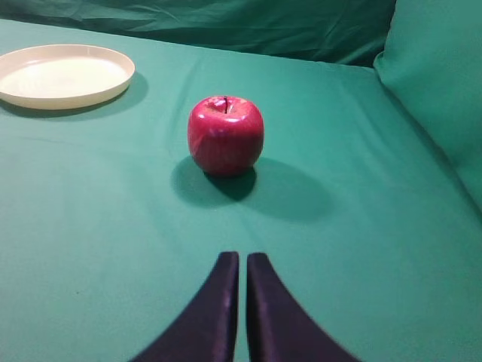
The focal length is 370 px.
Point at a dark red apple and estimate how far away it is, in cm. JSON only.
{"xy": [224, 135], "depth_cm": 32.7}
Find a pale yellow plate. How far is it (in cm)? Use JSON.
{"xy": [64, 75], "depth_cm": 51.3}
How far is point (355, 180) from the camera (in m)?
0.40
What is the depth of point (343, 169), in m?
0.41
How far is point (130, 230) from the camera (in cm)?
30.5
